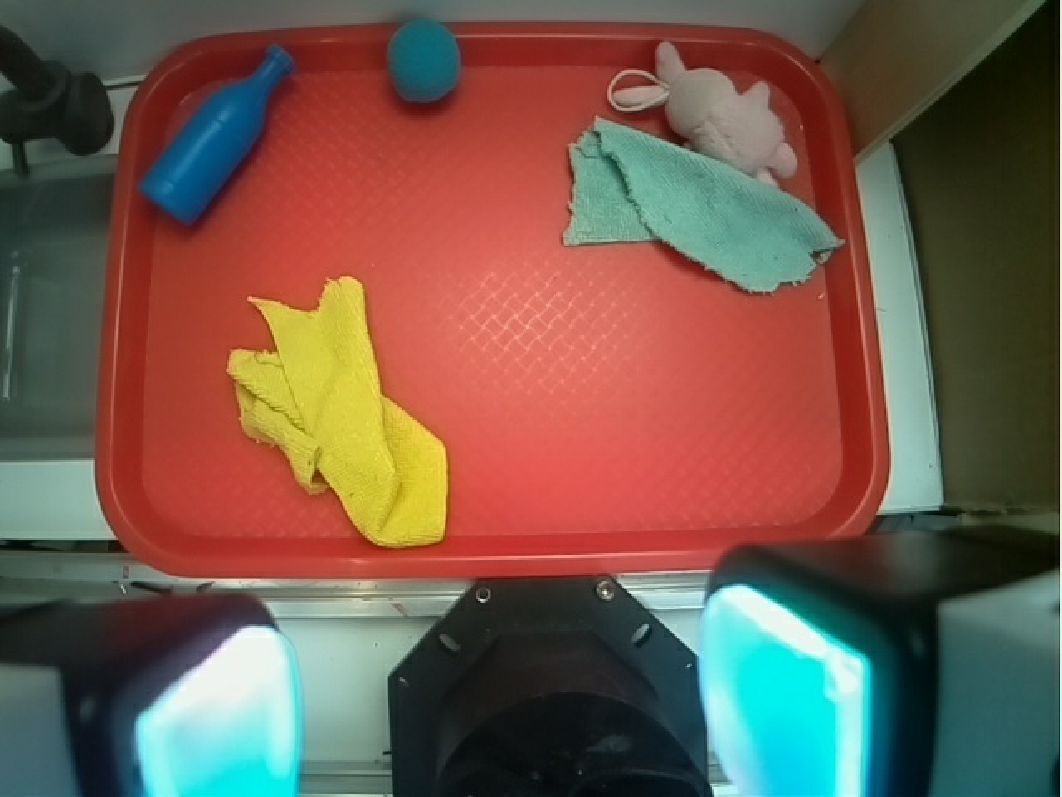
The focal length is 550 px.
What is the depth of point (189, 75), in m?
0.32
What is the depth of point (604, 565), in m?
0.28
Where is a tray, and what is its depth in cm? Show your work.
Location: (498, 557)
Opposite edges: (107, 306), (870, 293)
Size in pixels = √((870 - 107)² + (306 - 293)²) = 763 px
Actual size ≈ 42.3 cm
Depth = focal length × actual size / size in pixels = 550 × 42.3 / 763 = 30.5 cm
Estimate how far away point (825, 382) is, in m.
0.31
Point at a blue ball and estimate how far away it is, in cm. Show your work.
Location: (423, 58)
Opposite edges: (387, 61), (460, 61)
Size in pixels = 460 - 387 = 73 px
Actual size ≈ 4.1 cm
Depth = focal length × actual size / size in pixels = 550 × 4.1 / 73 = 30.9 cm
